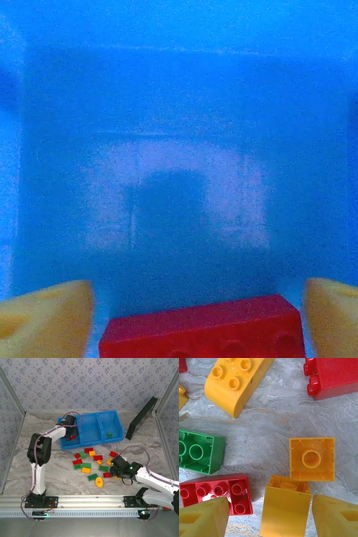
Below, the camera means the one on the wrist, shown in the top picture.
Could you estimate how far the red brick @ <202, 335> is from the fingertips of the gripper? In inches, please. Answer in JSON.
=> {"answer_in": 0.4}
